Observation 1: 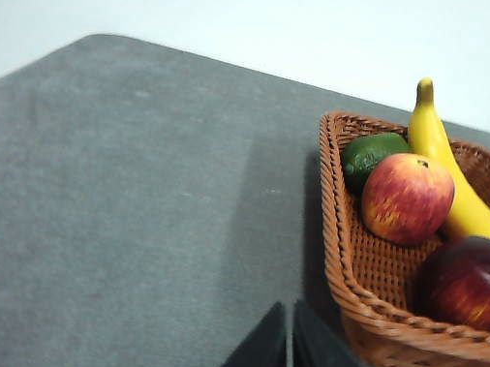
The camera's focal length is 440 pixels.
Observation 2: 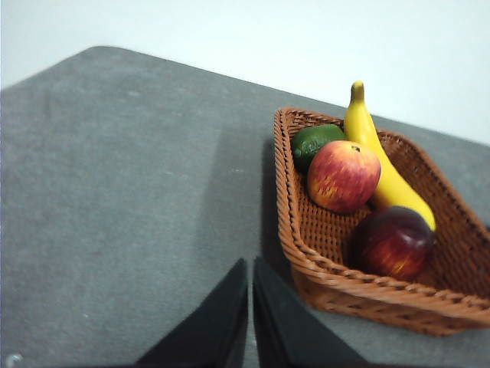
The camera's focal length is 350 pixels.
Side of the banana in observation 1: right.
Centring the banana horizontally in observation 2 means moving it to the left.
